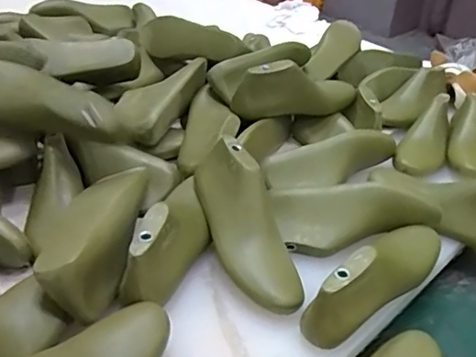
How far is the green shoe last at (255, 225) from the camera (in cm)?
66.4
